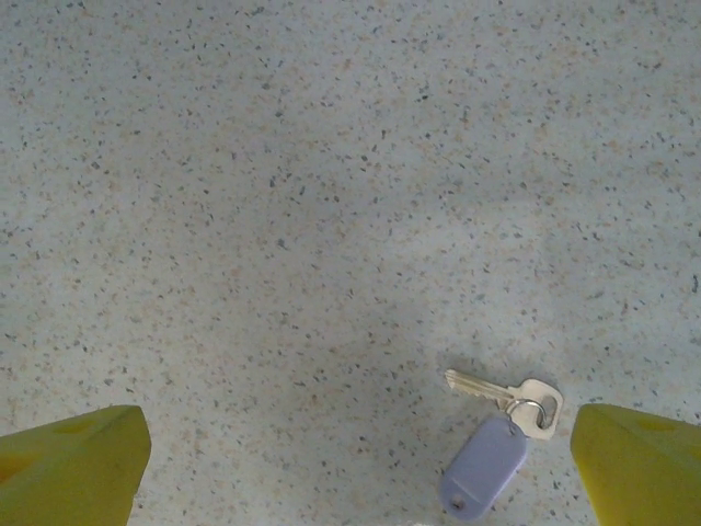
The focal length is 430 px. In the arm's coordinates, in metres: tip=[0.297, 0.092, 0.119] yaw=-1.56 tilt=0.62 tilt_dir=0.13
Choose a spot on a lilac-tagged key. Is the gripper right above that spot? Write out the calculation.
Lilac-tagged key: pixel (498, 439)
Where the gripper would land: (378, 378)
Error right in the image ≈ 0.054 m
Error up in the image ≈ -0.028 m
Image right, in the arm's axes = (cos(yaw), sin(yaw)) = (cos(-1.56), sin(-1.56)) = (0.011, -1.000)
Image up, in the arm's axes = (-sin(yaw), cos(yaw)) = (1.000, 0.011)
Move = error right × image right + error up × image up = 0.054 × (0.011, -1.000) + (-0.028) × (1.000, 0.011) = (-0.027, -0.054) m
New position = tip + move = (0.297, 0.092) + (-0.027, -0.054) = (0.270, 0.038) m
Length of the move = √((-0.027)² + (-0.054)²) = 0.060 m
Lined up (within 0.02 m)? 0.060 ≥ 0.02, so no
